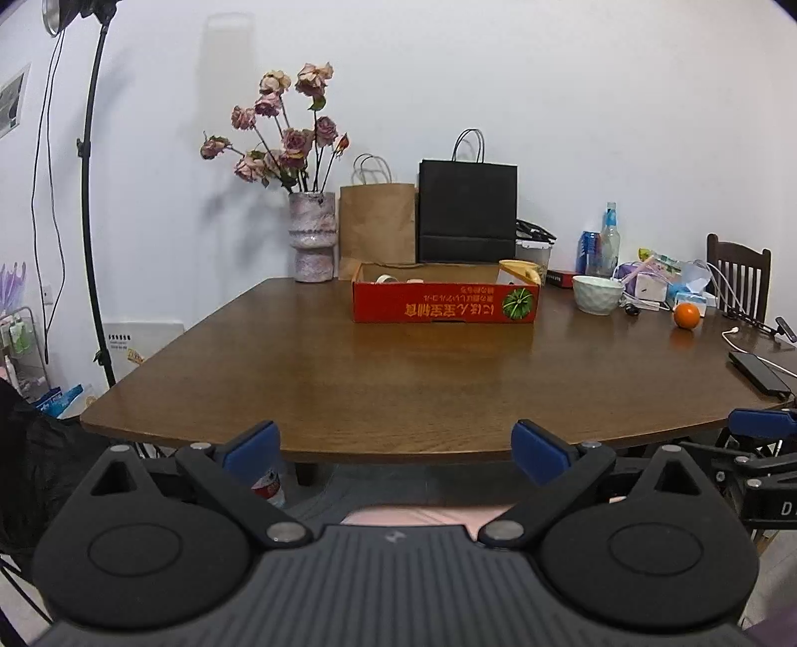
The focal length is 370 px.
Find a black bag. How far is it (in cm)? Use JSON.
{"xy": [466, 200], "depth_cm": 90.8}
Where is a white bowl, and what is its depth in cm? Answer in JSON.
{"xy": [596, 295], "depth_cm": 70.0}
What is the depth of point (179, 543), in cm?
4.9
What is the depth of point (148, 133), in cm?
92.4
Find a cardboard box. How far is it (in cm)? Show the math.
Pixel: (452, 293)
Edge pixels: (352, 292), (539, 294)
Size in pixels = √((539 - 352)² + (294 - 292)²) = 187 px
Real size ≈ 33.1 cm
Distance = focal length · real size / size in pixels = 370 · 33.1 / 187 = 65.5 cm
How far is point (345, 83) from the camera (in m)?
0.90
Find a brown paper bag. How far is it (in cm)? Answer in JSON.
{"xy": [377, 214], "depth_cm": 97.0}
